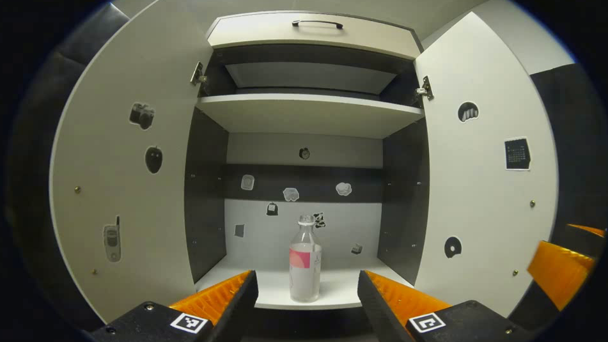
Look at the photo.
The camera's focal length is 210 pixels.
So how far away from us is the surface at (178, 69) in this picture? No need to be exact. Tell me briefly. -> Roughly 10 inches from the viewpoint.
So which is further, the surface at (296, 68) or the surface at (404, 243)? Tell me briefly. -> The surface at (296, 68) is farther.
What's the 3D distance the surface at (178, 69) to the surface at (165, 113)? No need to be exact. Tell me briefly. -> Around 4 inches, point to point.
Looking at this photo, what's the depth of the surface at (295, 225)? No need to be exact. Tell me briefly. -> I'd estimate 23 inches.
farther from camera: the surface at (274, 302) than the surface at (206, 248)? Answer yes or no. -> No
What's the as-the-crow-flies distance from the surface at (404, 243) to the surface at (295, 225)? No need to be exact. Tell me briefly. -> It comes to 12 inches.
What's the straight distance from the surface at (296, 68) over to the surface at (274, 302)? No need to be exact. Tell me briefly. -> They're about 25 inches apart.
